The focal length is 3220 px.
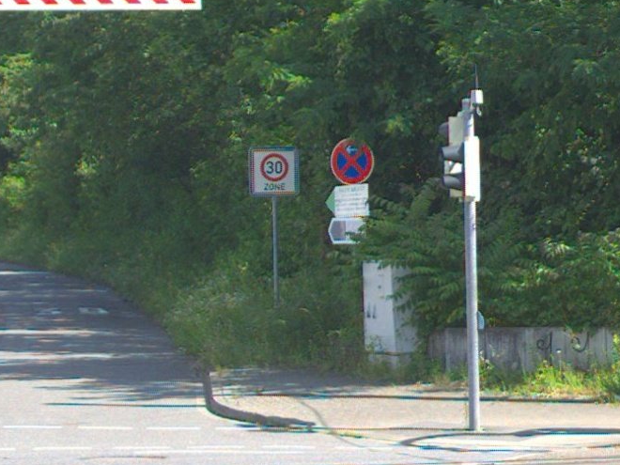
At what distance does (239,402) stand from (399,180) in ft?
22.5

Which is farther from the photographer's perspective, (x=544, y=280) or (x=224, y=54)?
(x=224, y=54)

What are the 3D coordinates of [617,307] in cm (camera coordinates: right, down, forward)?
(346, 83, 3606)

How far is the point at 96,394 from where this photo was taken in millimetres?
37295

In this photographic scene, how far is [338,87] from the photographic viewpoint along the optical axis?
40.5 meters

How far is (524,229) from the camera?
36.7 meters

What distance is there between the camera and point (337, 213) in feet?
149

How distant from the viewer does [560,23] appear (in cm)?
3722

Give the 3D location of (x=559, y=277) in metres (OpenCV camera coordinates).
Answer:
(2.84, 0.51, 36.66)

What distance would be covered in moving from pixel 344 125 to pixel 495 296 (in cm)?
588

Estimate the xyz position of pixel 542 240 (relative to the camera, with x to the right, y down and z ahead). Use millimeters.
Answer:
(2802, 103, 38865)

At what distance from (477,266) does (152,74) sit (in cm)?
2599

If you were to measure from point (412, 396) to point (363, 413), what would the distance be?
55.9 inches

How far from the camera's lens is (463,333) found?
37368mm

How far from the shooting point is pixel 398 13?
39.6 metres

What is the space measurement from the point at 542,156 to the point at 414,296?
2.68 meters

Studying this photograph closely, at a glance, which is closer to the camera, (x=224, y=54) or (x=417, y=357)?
(x=417, y=357)

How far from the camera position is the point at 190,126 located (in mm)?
70044

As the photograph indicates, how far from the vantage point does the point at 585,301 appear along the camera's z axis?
36361 mm

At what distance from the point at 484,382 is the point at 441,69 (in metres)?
5.93
